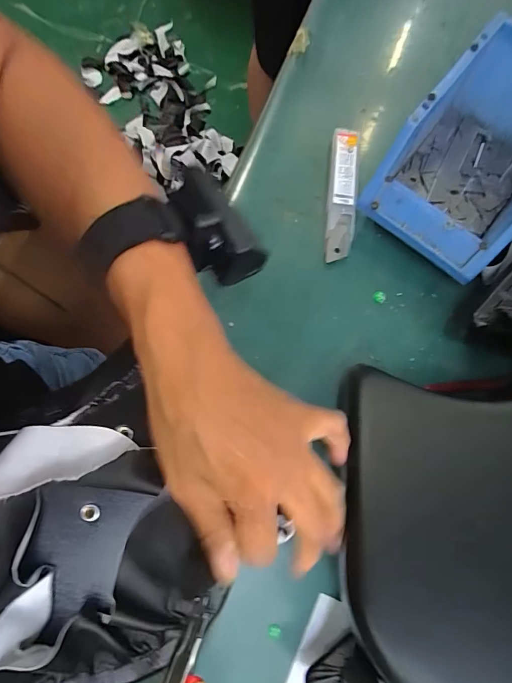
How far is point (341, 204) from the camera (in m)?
0.336
